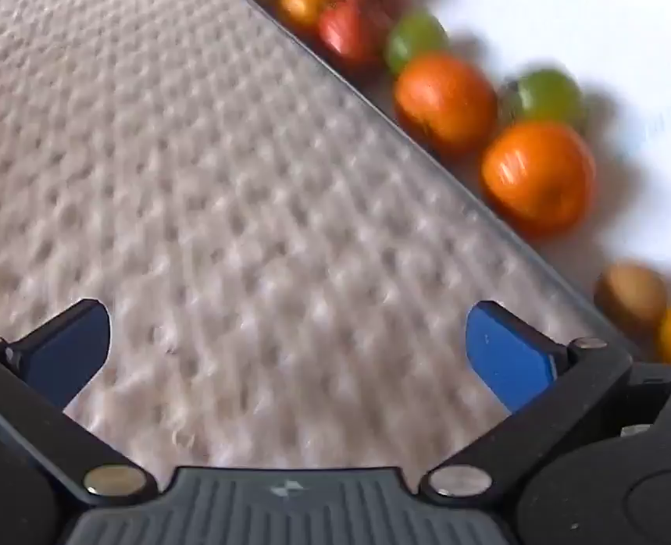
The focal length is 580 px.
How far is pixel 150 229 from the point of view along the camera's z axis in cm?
20.9

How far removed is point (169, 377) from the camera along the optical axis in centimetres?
16.8

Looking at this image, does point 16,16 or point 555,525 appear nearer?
point 555,525

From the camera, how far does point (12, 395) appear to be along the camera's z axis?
79 millimetres

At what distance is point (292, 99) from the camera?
0.913ft

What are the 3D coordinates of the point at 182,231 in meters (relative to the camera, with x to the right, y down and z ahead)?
(-0.057, -0.015, 0.212)

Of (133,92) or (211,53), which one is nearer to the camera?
(133,92)

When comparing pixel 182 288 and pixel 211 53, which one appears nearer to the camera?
pixel 182 288

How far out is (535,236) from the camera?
211 mm

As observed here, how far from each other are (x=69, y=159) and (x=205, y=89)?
0.269ft

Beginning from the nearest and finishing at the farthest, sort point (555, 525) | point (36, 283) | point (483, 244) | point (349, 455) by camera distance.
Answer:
1. point (555, 525)
2. point (349, 455)
3. point (36, 283)
4. point (483, 244)

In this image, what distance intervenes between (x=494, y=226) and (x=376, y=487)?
17.0 cm

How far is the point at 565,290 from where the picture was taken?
193mm

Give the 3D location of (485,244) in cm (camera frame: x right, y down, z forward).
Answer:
(5.6, -1.0, 21.4)

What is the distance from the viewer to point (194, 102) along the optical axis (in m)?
0.272

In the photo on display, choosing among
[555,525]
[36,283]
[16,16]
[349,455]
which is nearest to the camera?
[555,525]

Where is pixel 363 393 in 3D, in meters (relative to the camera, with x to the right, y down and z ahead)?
(0.008, 0.036, 0.170)

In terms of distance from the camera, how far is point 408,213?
224 millimetres

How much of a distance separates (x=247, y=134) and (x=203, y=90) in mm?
47

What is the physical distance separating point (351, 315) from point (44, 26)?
0.301 metres

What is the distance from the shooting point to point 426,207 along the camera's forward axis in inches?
8.95

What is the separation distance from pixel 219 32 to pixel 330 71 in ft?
0.288

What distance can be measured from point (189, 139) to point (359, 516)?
0.725ft
